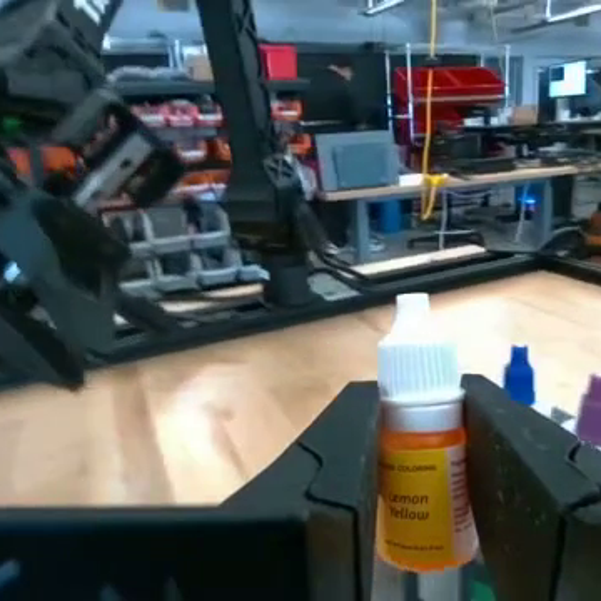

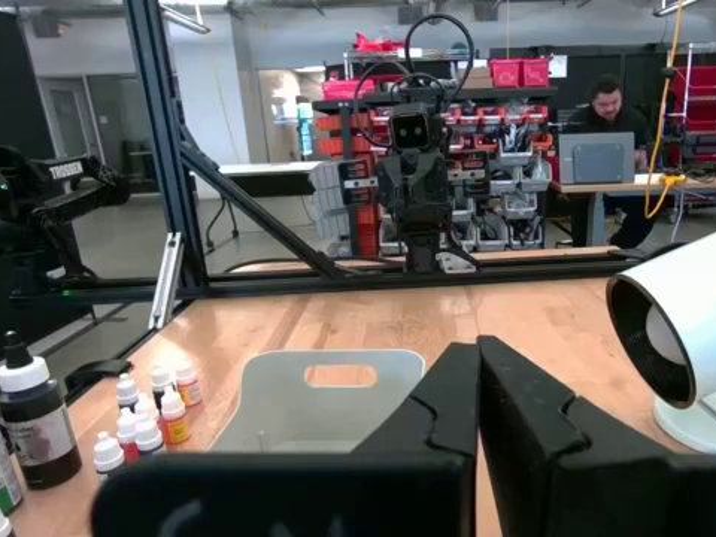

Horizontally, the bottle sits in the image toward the left.
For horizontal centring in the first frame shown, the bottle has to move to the left.
